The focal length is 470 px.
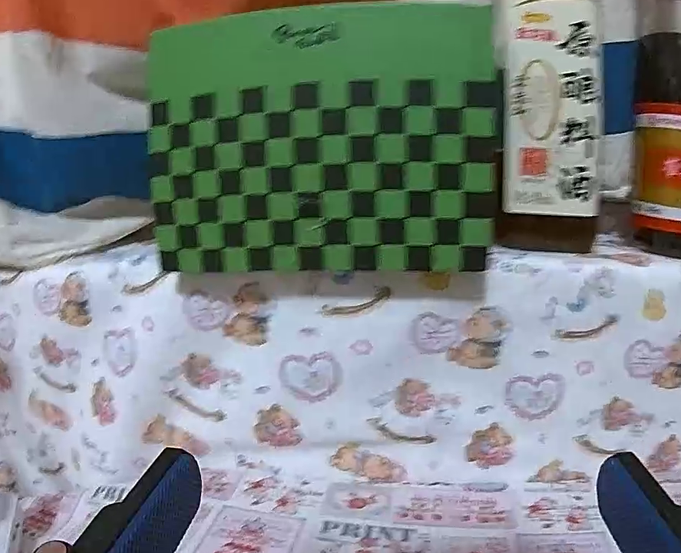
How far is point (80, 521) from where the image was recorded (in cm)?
25.9

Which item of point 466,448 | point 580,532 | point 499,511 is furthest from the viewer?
point 466,448

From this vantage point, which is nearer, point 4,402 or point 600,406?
point 600,406

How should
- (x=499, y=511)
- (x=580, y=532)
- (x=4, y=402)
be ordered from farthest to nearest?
(x=4, y=402)
(x=499, y=511)
(x=580, y=532)

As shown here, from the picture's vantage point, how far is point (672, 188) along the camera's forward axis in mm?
244

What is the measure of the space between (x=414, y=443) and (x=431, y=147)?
175 mm

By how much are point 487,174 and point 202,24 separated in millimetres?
161

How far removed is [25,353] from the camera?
30.6 cm

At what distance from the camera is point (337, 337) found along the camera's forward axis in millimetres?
261

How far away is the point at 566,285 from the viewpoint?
9.37 inches

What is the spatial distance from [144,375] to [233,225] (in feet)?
0.41

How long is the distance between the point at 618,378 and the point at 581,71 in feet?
0.61

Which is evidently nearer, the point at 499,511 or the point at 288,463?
the point at 499,511

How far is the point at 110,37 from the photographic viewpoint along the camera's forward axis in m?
0.27

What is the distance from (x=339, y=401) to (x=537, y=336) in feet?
0.40

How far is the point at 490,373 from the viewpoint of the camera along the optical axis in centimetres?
25.7

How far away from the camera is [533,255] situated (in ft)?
0.82

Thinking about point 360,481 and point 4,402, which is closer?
point 360,481

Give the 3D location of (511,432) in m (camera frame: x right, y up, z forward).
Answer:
(0.104, -0.095, 0.264)

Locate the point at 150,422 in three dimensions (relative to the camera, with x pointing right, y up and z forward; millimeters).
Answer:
(-131, -95, 291)

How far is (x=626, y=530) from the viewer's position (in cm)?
7.7

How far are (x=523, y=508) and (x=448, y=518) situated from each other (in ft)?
0.16

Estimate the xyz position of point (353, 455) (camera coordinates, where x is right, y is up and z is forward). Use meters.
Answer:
(0.007, -0.113, 0.282)
